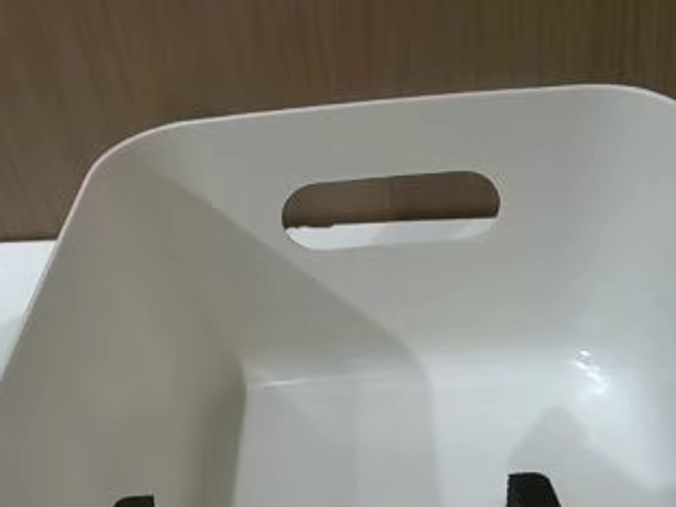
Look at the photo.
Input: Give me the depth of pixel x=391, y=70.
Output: roughly 15.3 inches
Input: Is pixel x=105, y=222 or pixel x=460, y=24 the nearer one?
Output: pixel x=105, y=222
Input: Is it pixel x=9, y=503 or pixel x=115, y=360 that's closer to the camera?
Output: pixel x=9, y=503
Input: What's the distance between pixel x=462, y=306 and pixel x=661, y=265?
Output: roughly 3.0 inches
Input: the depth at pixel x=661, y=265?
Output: roughly 11.5 inches
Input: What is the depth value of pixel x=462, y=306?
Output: roughly 13.2 inches
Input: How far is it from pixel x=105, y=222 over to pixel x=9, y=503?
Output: roughly 4.0 inches
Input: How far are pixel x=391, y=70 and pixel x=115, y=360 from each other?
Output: roughly 7.4 inches
